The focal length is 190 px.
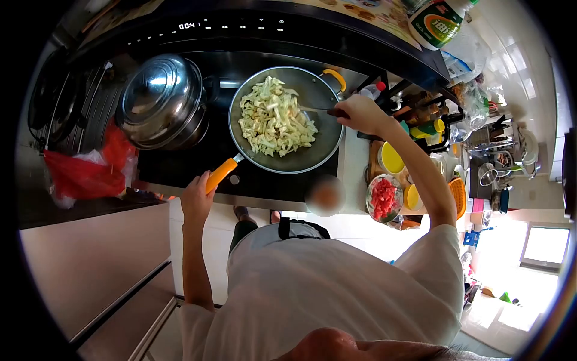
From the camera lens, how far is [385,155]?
0.67 metres

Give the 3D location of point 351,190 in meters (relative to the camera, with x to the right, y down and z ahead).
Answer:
(0.234, 0.065, 0.745)

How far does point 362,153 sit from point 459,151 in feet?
2.79

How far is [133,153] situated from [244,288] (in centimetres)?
73.5

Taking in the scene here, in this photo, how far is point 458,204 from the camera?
2.745 feet

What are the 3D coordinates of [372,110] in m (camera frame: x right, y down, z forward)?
(0.148, -0.125, 0.320)

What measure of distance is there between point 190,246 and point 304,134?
1.540 feet

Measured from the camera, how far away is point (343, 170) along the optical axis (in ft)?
2.42

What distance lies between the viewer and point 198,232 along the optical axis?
0.38 m

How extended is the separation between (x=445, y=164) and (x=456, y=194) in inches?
10.69

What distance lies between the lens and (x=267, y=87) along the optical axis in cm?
53.6

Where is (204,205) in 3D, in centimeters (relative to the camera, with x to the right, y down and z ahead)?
(-21.6, 7.3, 39.7)

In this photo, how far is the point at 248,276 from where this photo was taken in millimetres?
340

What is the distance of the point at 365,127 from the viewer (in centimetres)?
33.0

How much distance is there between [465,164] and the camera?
878 mm

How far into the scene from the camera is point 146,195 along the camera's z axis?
1044 millimetres

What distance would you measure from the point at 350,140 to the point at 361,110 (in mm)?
447
